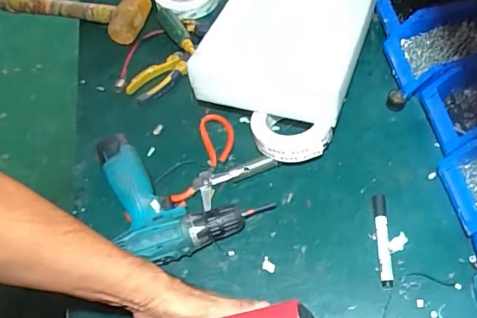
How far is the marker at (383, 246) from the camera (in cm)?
66.3
